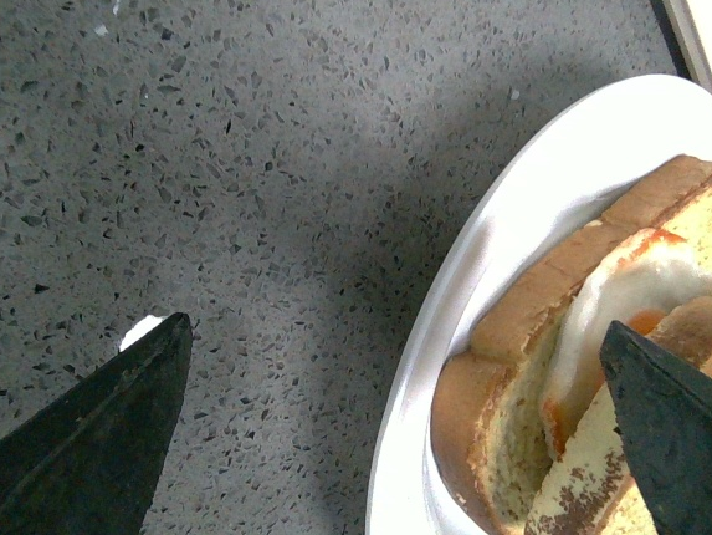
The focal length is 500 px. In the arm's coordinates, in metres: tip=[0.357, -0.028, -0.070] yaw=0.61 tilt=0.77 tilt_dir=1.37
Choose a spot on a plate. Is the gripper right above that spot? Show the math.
Plate: at (628, 127)
Where the gripper would land: (301, 320)
Offset right in the image ≈ 0.091 m
Offset up in the image ≈ 0.057 m
Image right, in the arm's axes = (cos(yaw), sin(yaw)) = (cos(0.61), sin(0.61)) = (0.820, 0.573)
Image up, in the arm's axes = (-sin(yaw), cos(yaw)) = (-0.573, 0.820)
Move = offset right × image right + offset up × image up = 0.091 × (0.820, 0.573) + 0.057 × (-0.573, 0.820) = (0.042, 0.099) m
Target = tip + move = (0.357, -0.028) + (0.042, 0.099) = (0.399, 0.071) m
Distance to move = √(0.042² + 0.099²) = 0.108 m
Lined up (within 0.02 m)? 0.108 ≥ 0.02, so no
